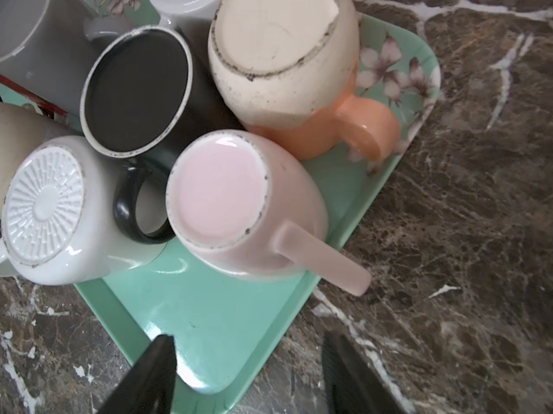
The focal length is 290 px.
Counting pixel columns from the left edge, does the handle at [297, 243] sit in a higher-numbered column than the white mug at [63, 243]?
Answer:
Yes
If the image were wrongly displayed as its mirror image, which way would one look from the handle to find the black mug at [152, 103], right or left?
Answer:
Right
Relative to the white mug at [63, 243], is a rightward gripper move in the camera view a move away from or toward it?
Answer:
Away from
